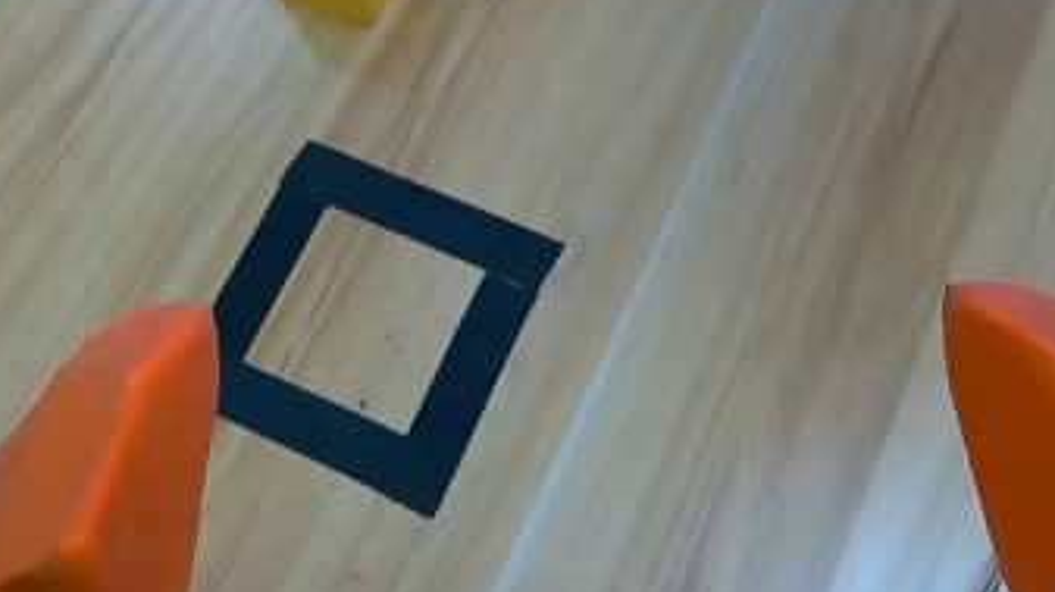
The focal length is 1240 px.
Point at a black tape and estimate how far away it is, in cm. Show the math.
Pixel: (408, 465)
Endpoints: (304, 454), (430, 188)
Size in the image = √((430 - 304)² + (454 - 188)²) = 294 px
True size ≈ 10.1 cm
Depth = focal length × true size / size in the image = 1240 × 10.1 / 294 = 42.6 cm
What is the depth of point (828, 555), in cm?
37.0
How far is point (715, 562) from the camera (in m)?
0.374
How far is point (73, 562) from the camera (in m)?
0.092
